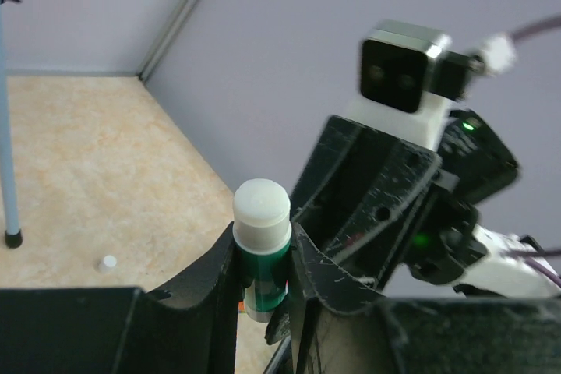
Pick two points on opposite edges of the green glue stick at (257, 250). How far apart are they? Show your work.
Actual size ≈ 1.6 cm
Edge pixels: (239, 250), (287, 250)
Size in pixels = 287 − 239 = 48 px
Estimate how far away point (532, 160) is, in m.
0.626
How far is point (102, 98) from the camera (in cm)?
74.4
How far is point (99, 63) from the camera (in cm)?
79.5
